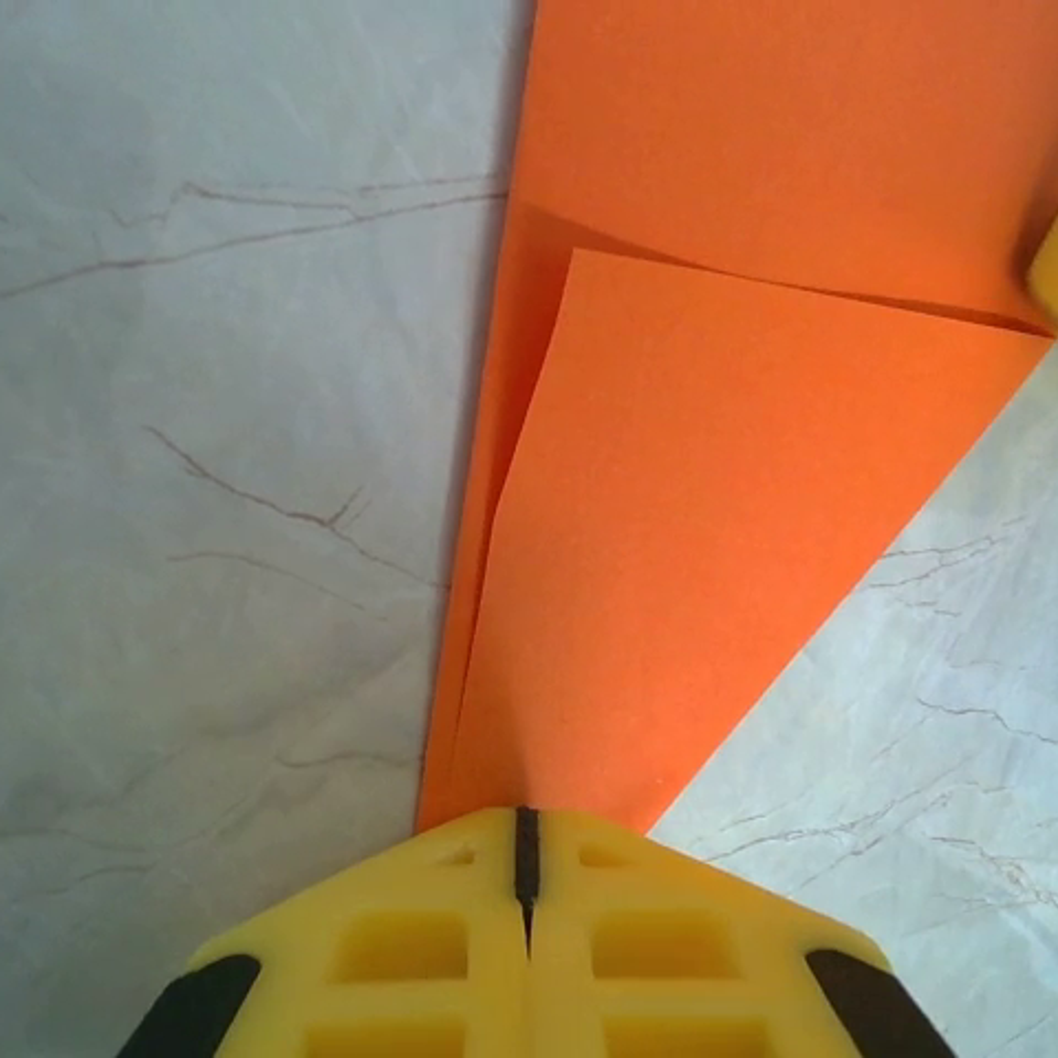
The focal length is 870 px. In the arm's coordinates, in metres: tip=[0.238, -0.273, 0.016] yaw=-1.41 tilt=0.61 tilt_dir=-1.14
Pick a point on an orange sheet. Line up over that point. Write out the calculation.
Orange sheet: at (854, 148)
Spot straight below the gripper: (514, 846)
Error right in the picture ≈ 0.041 m
Error up in the picture ≈ 0.073 m
Picture right, in the arm's axes = (cos(yaw), sin(yaw)) = (cos(-1.41), sin(-1.41)) = (0.160, -0.987)
Picture up, in the arm's axes = (-sin(yaw), cos(yaw)) = (0.987, 0.160)
Move = error right · picture right + error up · picture up = 0.041 · (0.160, -0.987) + 0.073 · (0.987, 0.160) = (0.079, -0.029) m
Target = tip + move = (0.238, -0.273) + (0.079, -0.029) = (0.317, -0.302) m
Distance to move = √(0.079² + (-0.029)²) = 0.084 m
Lined up to begin with (within 0.02 m)? 0.084 ≥ 0.02, so no
